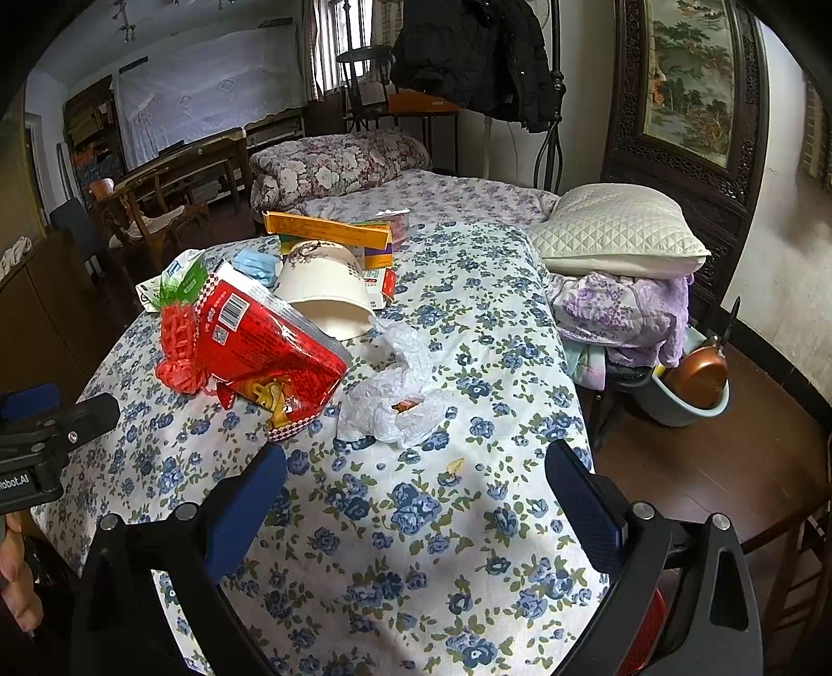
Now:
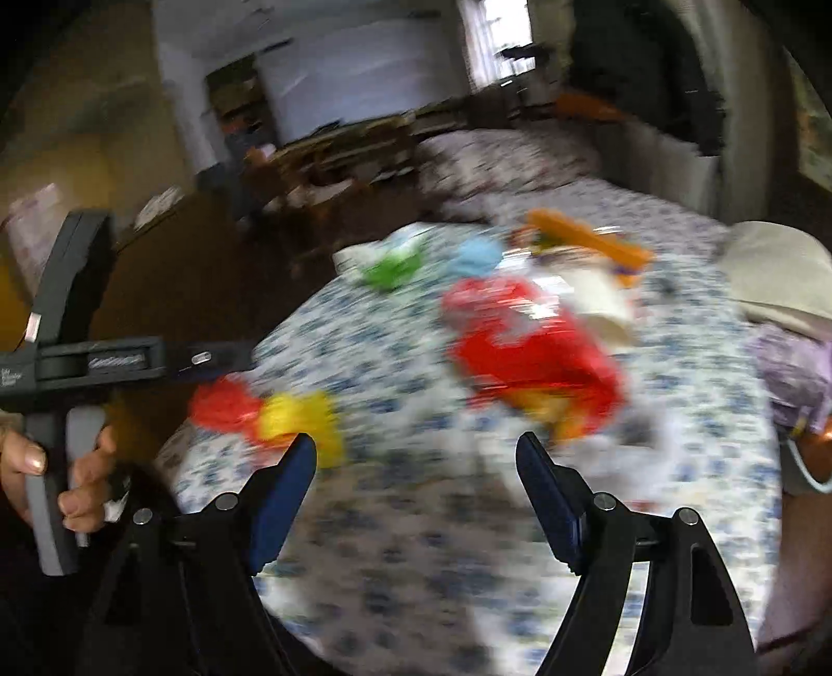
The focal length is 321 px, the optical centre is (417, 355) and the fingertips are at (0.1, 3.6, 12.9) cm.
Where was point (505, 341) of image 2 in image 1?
[220, 342]
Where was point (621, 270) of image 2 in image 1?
[367, 252]
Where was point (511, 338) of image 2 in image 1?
[223, 337]
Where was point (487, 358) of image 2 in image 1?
[209, 360]
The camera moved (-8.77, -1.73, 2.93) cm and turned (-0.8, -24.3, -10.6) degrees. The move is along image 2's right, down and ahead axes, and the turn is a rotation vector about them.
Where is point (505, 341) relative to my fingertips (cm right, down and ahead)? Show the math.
Match in image 1: (220, 342)
Lens distortion: too large to triangulate
Depth: about 17.4 cm
Right of the camera = (x - centre x) * depth / focal length = (505 - 417) * 17.4 / 321 = 4.8 cm
Down from the camera = (y - centre y) * depth / focal length = (341 - 355) * 17.4 / 321 = -0.8 cm
Offset = (right, down, depth) - fingertips = (4.8, -0.8, 17.4) - (0.1, 3.6, 12.9) = (4.7, -4.4, 4.5) cm
Between the fingers? no
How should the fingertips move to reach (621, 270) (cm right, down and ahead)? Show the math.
Match in image 1: (367, 252)
Lens distortion: too large to triangulate
Depth: about 23.5 cm
Right of the camera: about 18.1 cm
Down from the camera: about -7.5 cm
Offset = (right, down, depth) - fingertips = (18.1, -7.5, 23.5) - (0.1, 3.6, 12.9) = (18.0, -11.1, 10.6) cm
Between the fingers? no
